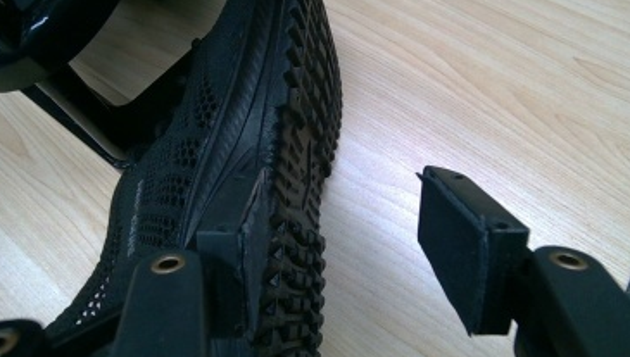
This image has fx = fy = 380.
In camera coordinates, the spot at pixel 406,123 has a depth of 10 inches.
Seen from the camera, of the spot at pixel 527,195 and the treaded sole located at 297,135 the further one is the spot at pixel 527,195.
By my estimate, the spot at pixel 14,47 is 6 inches from the camera.
The depth at the spot at pixel 551,240 is 8 inches.
